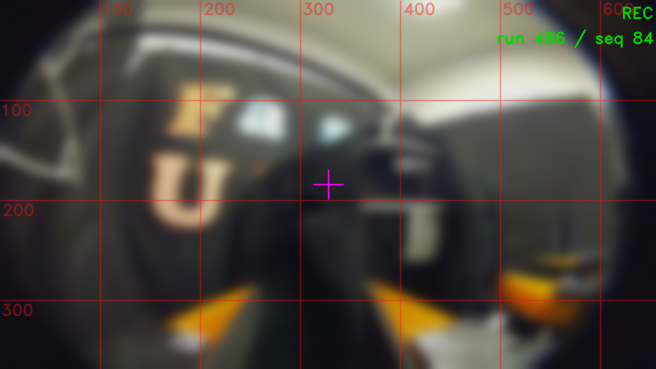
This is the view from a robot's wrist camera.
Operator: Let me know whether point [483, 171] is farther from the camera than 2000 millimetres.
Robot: No.
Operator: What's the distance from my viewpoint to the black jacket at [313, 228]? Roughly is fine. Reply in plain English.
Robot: By my estimate, the black jacket at [313, 228] is 198 millimetres from the camera.
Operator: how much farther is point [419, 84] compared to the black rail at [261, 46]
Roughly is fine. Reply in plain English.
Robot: Subtracting the depth of the black rail at [261, 46] from that of point [419, 84] gives 2033 millimetres.
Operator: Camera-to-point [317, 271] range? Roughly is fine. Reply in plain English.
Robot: The z-distance from the camera to point [317, 271] is 197 millimetres.
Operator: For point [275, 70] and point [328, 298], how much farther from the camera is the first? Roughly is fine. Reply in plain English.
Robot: Subtracting the depth of point [328, 298] from that of point [275, 70] gives 838 millimetres.
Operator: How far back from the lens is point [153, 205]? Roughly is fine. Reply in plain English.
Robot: The camera sees point [153, 205] at a depth of 575 millimetres.
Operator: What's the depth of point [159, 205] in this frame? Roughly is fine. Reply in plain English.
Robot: In this image, the depth of point [159, 205] is roughly 587 millimetres.
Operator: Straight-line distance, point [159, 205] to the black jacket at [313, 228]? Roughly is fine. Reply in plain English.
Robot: Taking depth into account, point [159, 205] and the black jacket at [313, 228] are 711 millimetres apart.
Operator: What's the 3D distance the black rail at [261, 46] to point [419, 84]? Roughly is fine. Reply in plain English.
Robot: The straight-line distance between the black rail at [261, 46] and point [419, 84] is 2682 millimetres.
